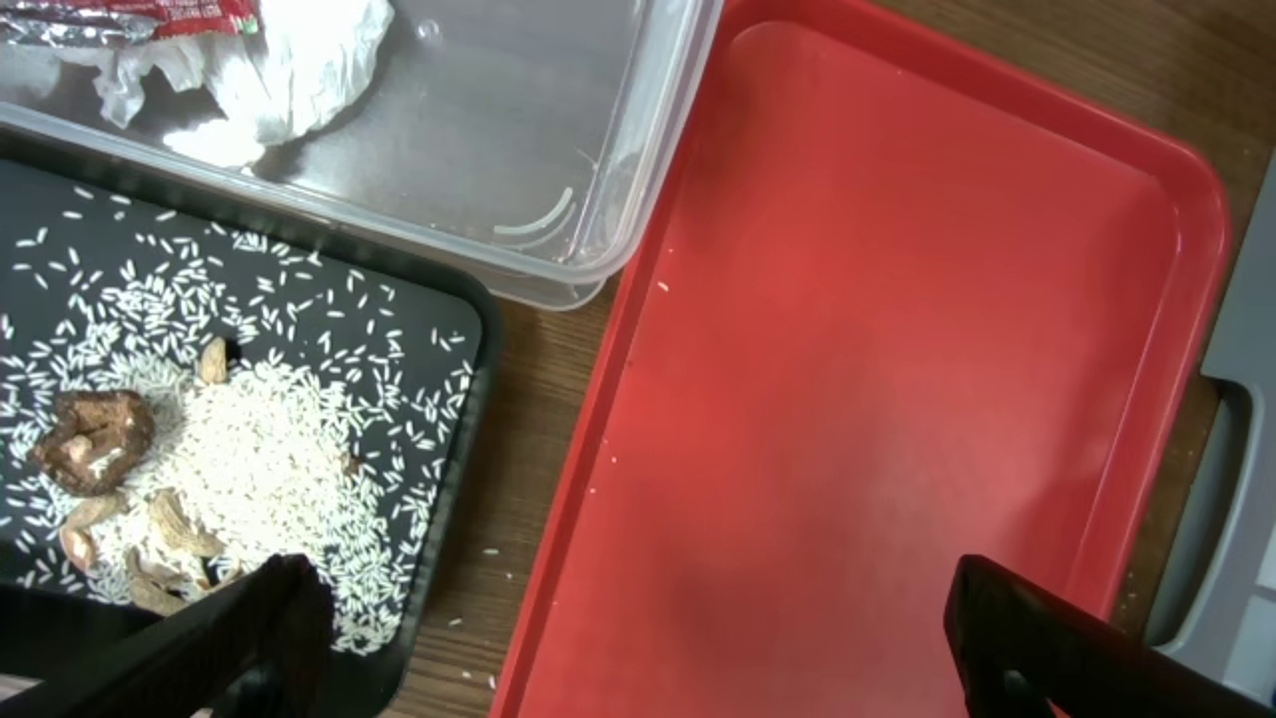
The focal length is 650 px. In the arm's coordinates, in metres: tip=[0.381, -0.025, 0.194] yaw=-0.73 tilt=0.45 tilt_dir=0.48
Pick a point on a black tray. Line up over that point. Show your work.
Black tray: at (54, 627)
Going straight down, the gripper lands at: (564, 415)
Error right in the image ~ -0.202 m
Error up in the image ~ -0.080 m
Image right, in the arm's axes = (cos(yaw), sin(yaw)) = (cos(-0.73), sin(-0.73)) = (0.745, -0.667)
Image up, in the arm's axes = (-sin(yaw), cos(yaw)) = (0.667, 0.745)
Move = error right * image right + error up * image up = -0.202 * (0.745, -0.667) + (-0.080) * (0.667, 0.745) = (-0.204, 0.075) m
Target = tip + move = (0.381, -0.025) + (-0.204, 0.075) = (0.177, 0.050) m
Length of the move = sqrt((-0.204)**2 + 0.075**2) = 0.217 m
Lined up already (within 0.02 m)? 0.217 >= 0.02, so no
